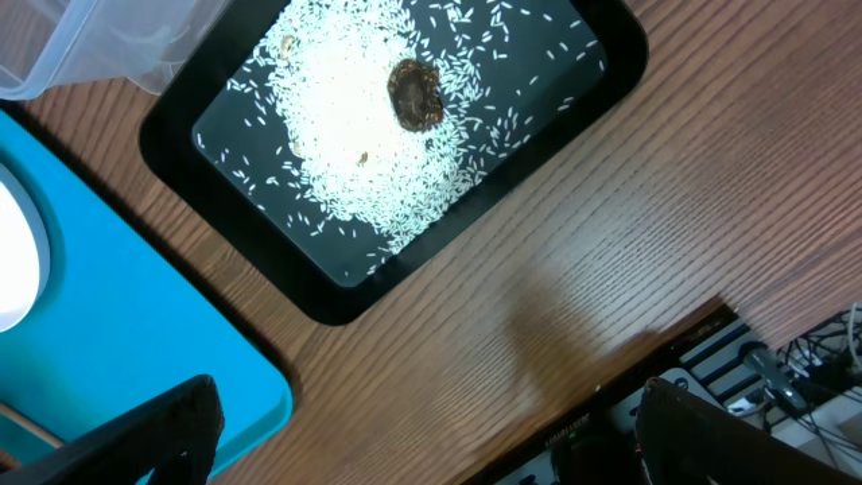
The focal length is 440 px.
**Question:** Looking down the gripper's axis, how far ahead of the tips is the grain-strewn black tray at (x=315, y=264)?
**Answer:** Approximately 0.230 m

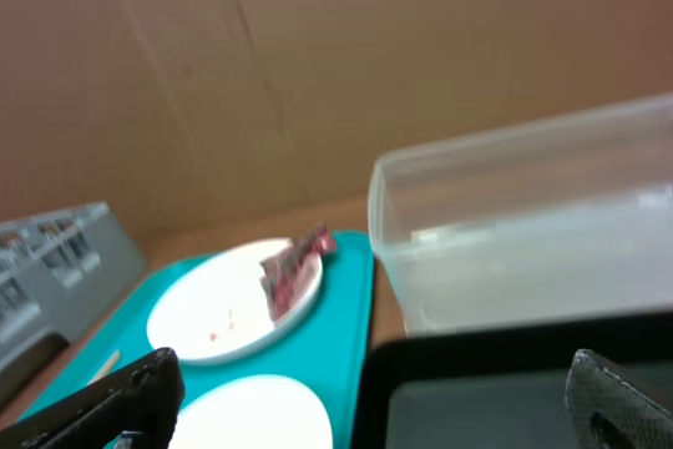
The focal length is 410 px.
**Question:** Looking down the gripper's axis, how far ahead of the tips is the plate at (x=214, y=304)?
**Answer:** Approximately 0.290 m

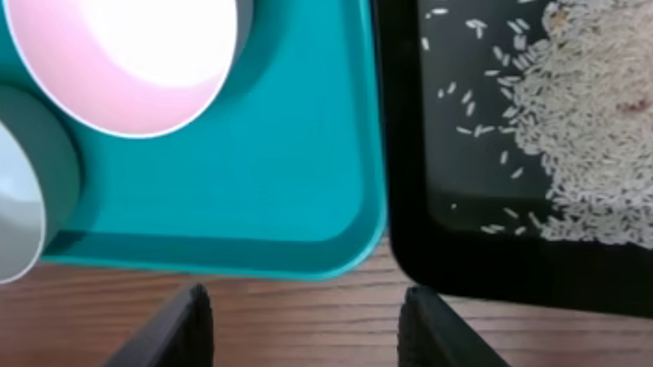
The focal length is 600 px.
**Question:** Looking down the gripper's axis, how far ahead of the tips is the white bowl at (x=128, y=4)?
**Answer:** Approximately 0.226 m

